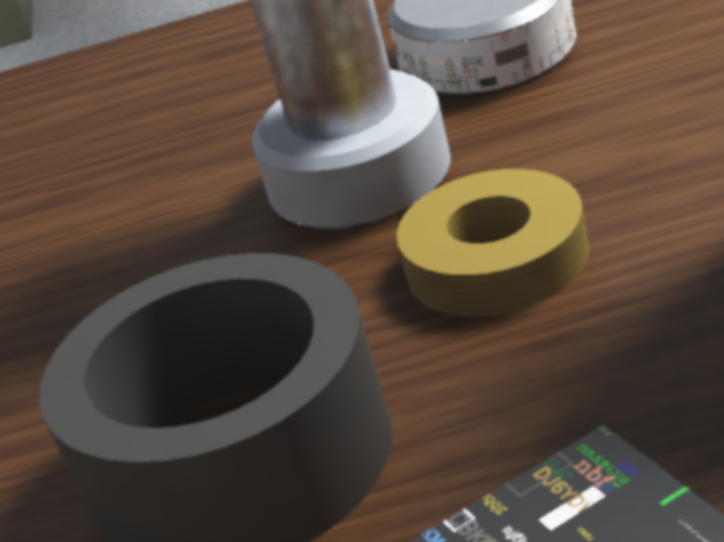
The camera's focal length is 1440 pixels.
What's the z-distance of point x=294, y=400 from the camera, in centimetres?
42.7
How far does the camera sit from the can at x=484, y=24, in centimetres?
64.0
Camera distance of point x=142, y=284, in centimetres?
50.0
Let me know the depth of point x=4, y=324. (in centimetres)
59.3
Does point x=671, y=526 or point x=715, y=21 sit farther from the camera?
point x=715, y=21
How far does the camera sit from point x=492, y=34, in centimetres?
63.9
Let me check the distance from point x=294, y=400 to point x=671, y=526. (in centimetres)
11.7
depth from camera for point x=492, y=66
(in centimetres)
64.7
